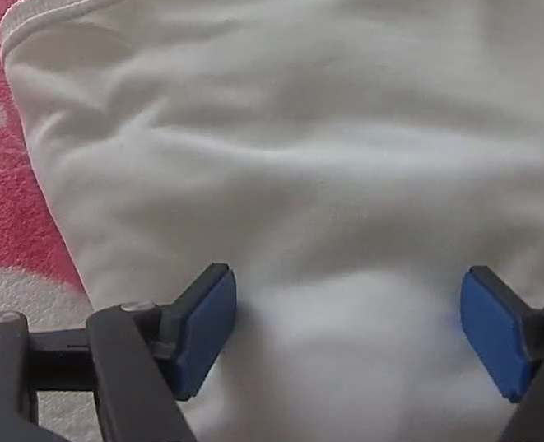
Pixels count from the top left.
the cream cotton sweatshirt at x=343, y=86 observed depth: 0.206m
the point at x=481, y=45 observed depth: 0.224m
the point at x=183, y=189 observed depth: 0.182m
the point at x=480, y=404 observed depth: 0.141m
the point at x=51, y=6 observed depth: 0.226m
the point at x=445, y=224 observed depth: 0.170m
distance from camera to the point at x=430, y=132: 0.193m
